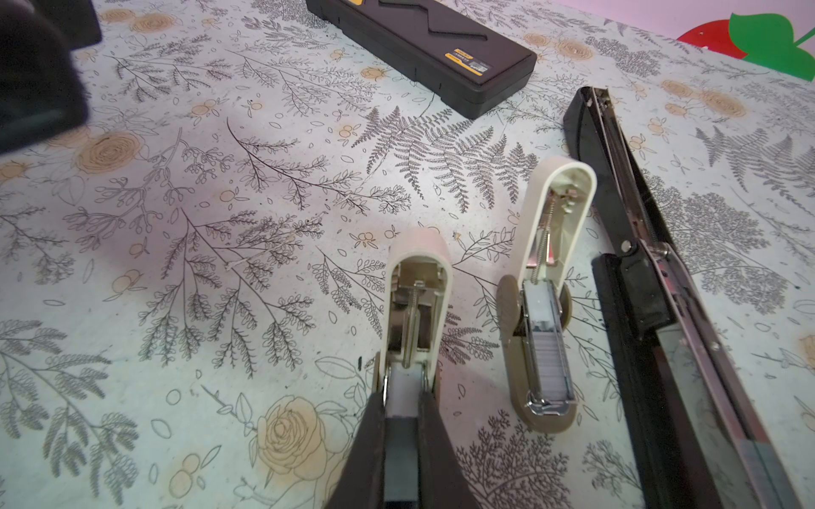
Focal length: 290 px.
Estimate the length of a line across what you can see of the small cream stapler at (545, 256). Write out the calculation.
Physical span ≈ 11.0 cm
Opposite edges: (530, 427), (554, 157)
Span in the image = √((554 − 530)² + (427 − 157)²) = 271 px
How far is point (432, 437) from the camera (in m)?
0.072
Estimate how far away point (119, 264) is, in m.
0.157
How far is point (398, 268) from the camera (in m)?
0.091
